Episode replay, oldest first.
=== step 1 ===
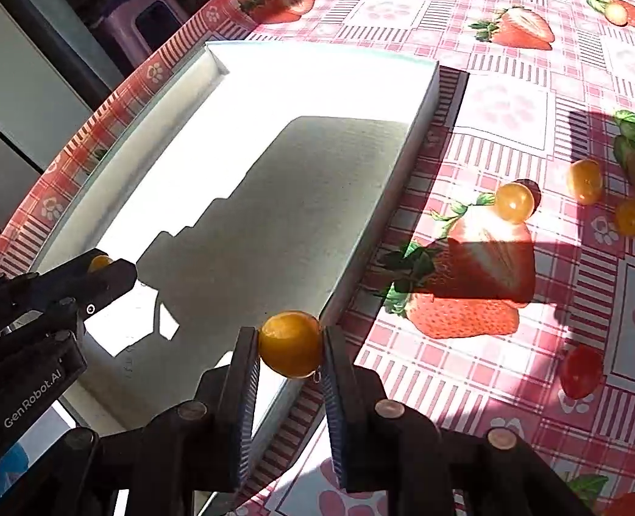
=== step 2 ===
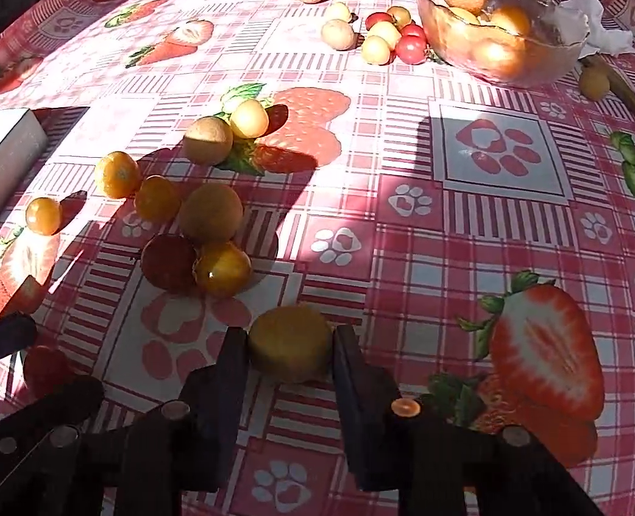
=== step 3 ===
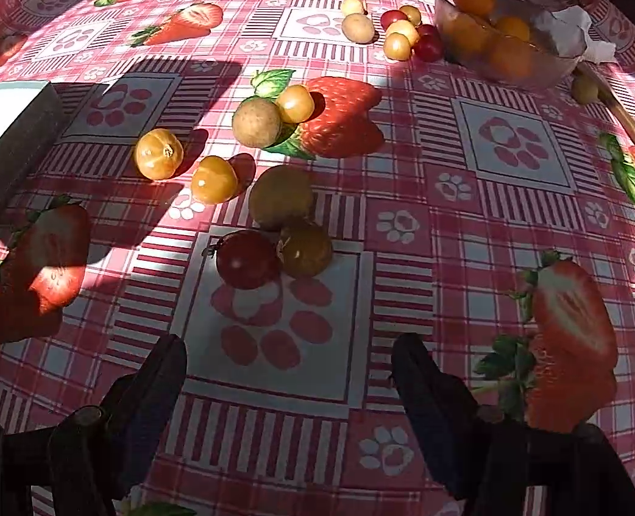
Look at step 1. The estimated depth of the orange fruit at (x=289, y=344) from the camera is 4.4 inches.
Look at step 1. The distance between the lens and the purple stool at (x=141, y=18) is 41.5 inches.
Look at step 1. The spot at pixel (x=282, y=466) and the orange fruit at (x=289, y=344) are 3.4 inches apart.
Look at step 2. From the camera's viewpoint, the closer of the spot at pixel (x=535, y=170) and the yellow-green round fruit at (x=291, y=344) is the yellow-green round fruit at (x=291, y=344).
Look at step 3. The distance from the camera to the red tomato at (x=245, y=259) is 5.2 inches.
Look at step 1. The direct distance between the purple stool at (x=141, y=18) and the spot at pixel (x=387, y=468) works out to 58.8 inches.
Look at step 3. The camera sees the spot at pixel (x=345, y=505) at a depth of 4.2 inches.
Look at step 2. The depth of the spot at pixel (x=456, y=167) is 6.7 inches.
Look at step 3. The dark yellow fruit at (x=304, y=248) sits 5.3 inches from the camera.
